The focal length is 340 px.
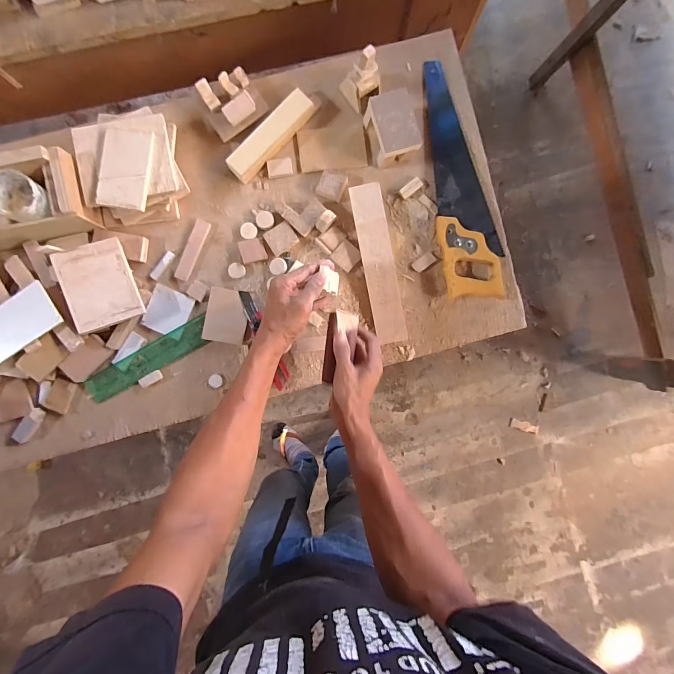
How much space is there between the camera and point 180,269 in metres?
0.574

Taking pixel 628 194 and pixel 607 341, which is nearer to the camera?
pixel 628 194

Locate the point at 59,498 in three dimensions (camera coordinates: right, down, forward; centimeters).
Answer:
(-102.8, 59.8, 126.9)

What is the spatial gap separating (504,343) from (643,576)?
1032mm

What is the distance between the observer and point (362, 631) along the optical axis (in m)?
0.278

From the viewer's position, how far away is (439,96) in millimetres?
579

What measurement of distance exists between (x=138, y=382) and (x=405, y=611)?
499mm

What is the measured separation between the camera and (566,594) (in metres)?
1.344

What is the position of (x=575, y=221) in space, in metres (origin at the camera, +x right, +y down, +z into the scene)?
(0.930, -0.452, 1.337)

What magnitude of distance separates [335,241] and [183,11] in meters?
0.445

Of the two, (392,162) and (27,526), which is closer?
(392,162)

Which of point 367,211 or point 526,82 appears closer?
point 367,211

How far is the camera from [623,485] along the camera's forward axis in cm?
135.7

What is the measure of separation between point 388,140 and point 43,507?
1.679m

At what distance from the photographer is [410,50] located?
57.9 centimetres

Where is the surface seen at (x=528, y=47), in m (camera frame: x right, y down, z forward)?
(0.711, -1.073, 1.271)

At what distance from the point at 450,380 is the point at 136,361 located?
1122mm

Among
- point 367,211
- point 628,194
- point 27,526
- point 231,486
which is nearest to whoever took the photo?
point 231,486

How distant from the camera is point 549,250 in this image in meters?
1.347

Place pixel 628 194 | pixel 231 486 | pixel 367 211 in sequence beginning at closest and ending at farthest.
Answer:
pixel 231 486 → pixel 367 211 → pixel 628 194

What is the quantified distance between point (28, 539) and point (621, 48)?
113.46 inches

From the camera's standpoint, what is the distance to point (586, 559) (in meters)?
1.335

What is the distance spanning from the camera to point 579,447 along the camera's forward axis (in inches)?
53.01
